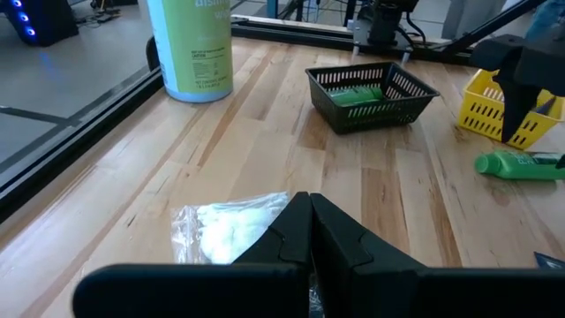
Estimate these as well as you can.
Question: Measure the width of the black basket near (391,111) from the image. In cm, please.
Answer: About 16.9 cm

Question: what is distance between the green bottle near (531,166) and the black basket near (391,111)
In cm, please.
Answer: About 16.6 cm

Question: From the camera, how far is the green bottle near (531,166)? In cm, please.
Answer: About 32.1 cm

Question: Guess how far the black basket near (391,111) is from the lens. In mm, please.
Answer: About 382 mm

